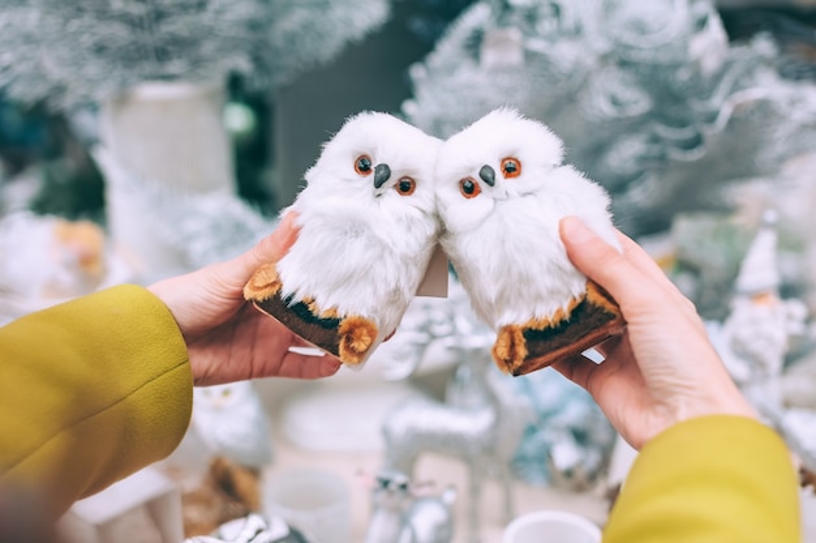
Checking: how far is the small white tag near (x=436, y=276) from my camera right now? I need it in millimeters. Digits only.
638
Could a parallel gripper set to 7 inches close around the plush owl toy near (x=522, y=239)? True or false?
True.
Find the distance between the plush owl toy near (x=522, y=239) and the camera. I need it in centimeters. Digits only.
57.1
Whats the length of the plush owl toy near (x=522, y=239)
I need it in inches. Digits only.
5.3
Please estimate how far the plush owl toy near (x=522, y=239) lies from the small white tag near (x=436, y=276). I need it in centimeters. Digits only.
8.2
